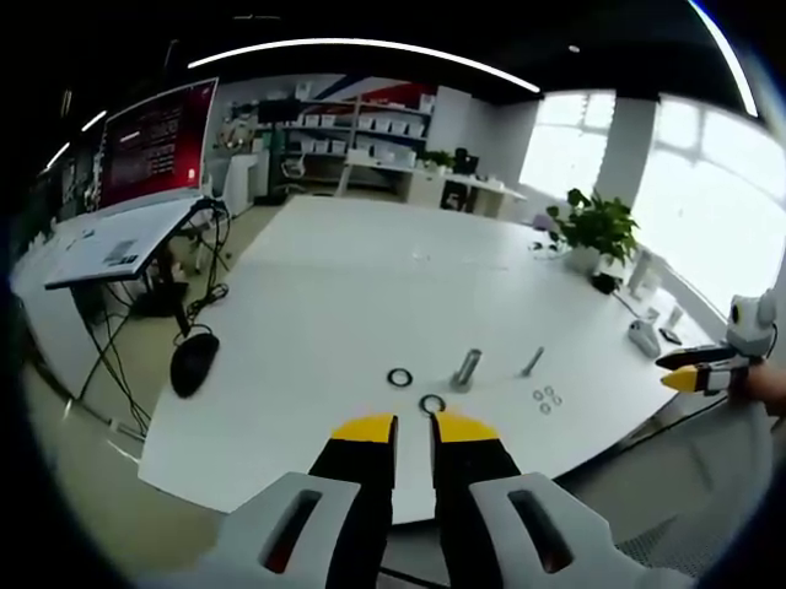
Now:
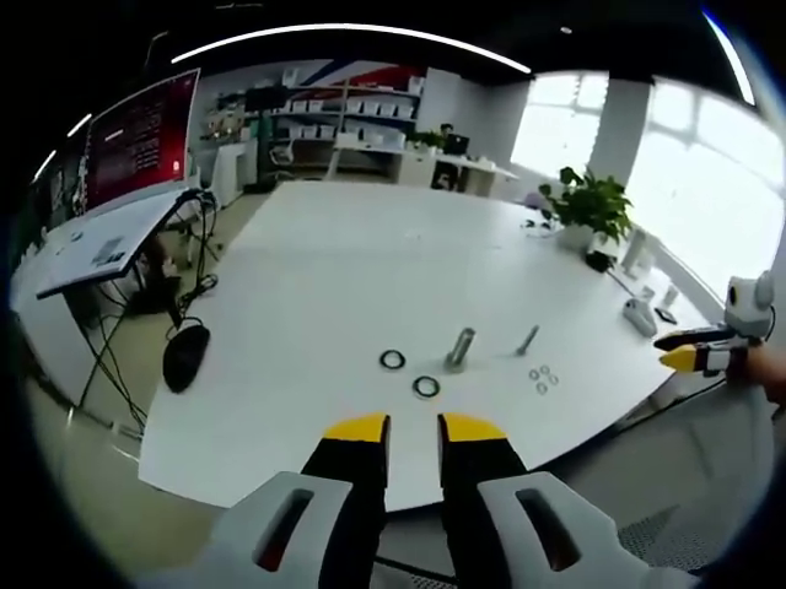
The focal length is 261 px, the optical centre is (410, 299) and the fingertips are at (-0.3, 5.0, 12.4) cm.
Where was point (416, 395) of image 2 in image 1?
[423, 413]
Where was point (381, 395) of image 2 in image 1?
[388, 409]
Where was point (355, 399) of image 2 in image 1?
[362, 410]
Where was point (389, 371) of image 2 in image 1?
[397, 388]
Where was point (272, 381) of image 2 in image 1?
[279, 391]
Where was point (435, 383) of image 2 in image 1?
[441, 401]
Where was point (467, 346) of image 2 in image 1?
[473, 366]
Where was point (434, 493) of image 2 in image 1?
[430, 506]
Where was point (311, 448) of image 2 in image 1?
[318, 450]
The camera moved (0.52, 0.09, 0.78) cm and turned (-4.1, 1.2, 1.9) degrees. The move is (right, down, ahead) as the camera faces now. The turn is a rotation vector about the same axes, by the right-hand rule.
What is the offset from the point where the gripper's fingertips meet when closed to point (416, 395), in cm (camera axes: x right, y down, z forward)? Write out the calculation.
Match in image 1: (423, 413)
Lens distortion: small
Corrected for the turn = (423, 413) rotated by (4.1, -1.2, -1.9) degrees = (421, 391)
Parallax in x = 421 - 416 = 5 px, too small to triangulate
Depth ≈ 31.6 cm
Right of the camera ≈ 0.8 cm
Down from the camera ≈ 12.2 cm
Offset = (right, down, depth) - fingertips = (0.8, 12.2, 31.6) - (-0.3, 5.0, 12.4) = (1.1, 7.2, 19.2) cm
Between the fingers? no
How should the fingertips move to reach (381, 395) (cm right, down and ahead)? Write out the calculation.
Match in image 1: (388, 409)
Lens distortion: small
Corrected for the turn = (388, 409) rotated by (4.1, -1.2, -1.9) degrees = (386, 389)
Parallax in y = 389 - 395 = -6 px, too small to triangulate
Depth ≈ 30.8 cm
Right of the camera ≈ -3.6 cm
Down from the camera ≈ 11.9 cm
Offset = (right, down, depth) - fingertips = (-3.6, 11.9, 30.8) - (-0.3, 5.0, 12.4) = (-3.3, 6.9, 18.4) cm
Between the fingers? no
